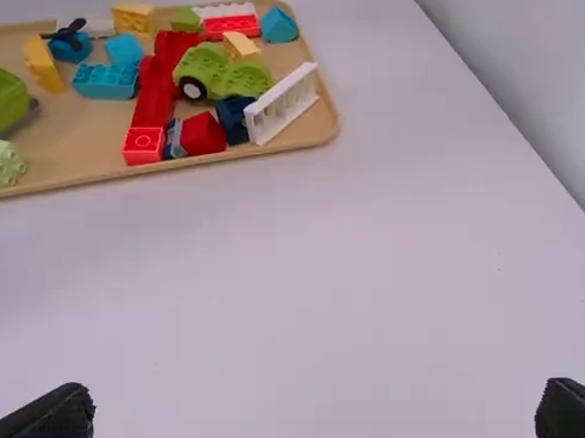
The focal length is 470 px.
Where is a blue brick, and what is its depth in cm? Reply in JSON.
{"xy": [124, 50], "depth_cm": 49.3}
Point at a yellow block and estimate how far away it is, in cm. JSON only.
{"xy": [36, 54], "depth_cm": 47.2}
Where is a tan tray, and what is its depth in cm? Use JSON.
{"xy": [71, 146], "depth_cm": 44.6}
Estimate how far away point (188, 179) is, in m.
0.431
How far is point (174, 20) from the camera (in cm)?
51.9
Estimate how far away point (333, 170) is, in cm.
44.6
